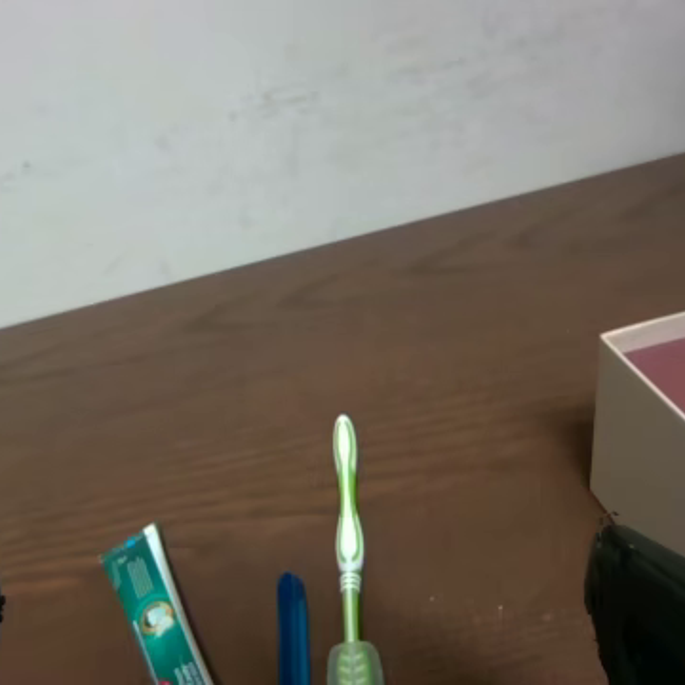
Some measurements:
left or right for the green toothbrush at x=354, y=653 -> right
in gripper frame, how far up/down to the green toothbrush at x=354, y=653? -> down by 14.3 centimeters
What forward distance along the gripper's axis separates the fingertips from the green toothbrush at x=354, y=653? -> 9.2 centimeters
